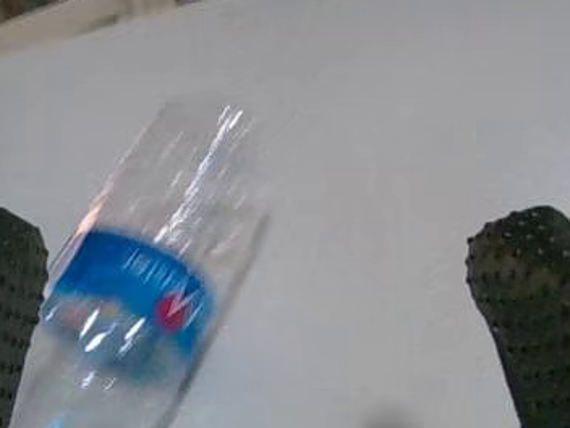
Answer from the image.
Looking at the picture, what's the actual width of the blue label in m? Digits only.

0.049

